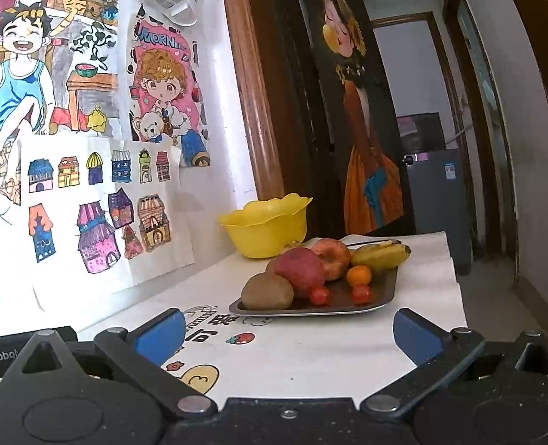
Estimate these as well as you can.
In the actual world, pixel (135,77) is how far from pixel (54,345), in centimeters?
64.4
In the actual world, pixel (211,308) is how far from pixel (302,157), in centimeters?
64.7
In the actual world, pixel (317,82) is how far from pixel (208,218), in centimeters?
66.6
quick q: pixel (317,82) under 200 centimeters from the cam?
Yep.
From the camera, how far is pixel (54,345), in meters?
0.069
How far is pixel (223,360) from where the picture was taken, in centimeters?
29.3
